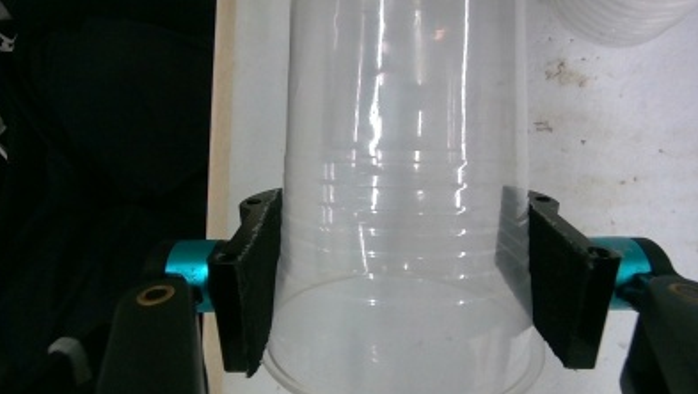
Question: Guess how far pixel x=219, y=105 is from the lens. Give it in metres.
Answer: Pixel x=219, y=105 is at a depth of 0.207 meters.

Question: how far apart pixel x=601, y=29 and pixel x=75, y=149
Give it in metres.
Answer: In the real scene, pixel x=601, y=29 and pixel x=75, y=149 are separated by 0.384 meters, point to point.

Question: depth from camera for pixel x=75, y=149
Give it in metres.
Answer: The camera is separated from pixel x=75, y=149 by 0.326 meters.

Question: Pixel x=601, y=29 closer than 0.1 meters to the lens? (Y/N)
Answer: N

